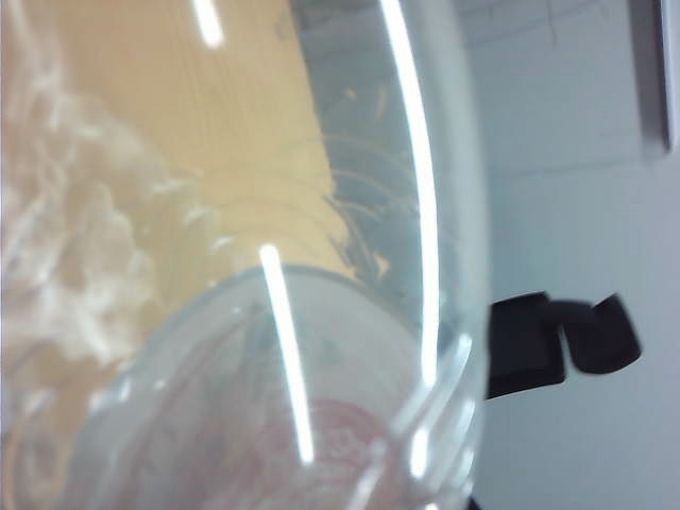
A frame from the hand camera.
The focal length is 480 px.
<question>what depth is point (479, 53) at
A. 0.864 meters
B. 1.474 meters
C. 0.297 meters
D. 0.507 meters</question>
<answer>B. 1.474 meters</answer>
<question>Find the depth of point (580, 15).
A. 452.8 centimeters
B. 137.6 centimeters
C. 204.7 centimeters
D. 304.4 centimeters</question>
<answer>B. 137.6 centimeters</answer>
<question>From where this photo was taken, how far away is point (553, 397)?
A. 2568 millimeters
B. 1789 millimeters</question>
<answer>B. 1789 millimeters</answer>
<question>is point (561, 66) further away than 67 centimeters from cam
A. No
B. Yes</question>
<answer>B. Yes</answer>
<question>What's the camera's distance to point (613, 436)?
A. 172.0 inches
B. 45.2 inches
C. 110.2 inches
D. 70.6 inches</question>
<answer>D. 70.6 inches</answer>
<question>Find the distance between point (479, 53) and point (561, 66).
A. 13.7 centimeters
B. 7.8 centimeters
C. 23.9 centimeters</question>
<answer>C. 23.9 centimeters</answer>
